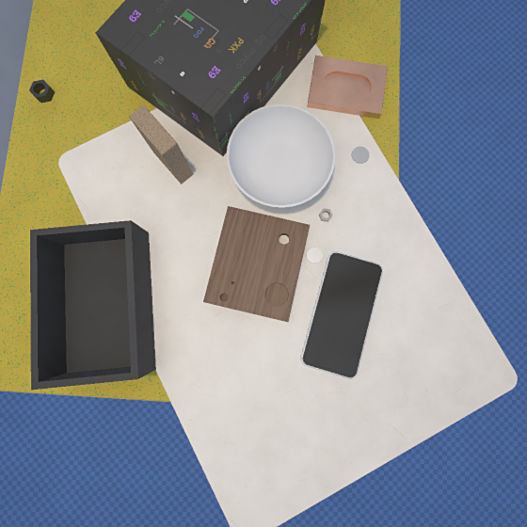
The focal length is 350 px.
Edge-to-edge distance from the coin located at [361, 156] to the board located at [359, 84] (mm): 47
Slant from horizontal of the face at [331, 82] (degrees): 0
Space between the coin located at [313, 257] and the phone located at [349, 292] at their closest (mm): 6
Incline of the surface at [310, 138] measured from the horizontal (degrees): 43
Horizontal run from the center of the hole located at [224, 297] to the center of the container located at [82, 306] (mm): 157
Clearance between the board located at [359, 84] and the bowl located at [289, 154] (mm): 36
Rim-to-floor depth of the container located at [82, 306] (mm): 58
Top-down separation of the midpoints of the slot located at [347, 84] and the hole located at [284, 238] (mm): 242
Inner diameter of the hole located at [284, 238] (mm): 15
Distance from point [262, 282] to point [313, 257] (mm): 79
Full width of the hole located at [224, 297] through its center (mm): 11
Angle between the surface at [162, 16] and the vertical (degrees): 90
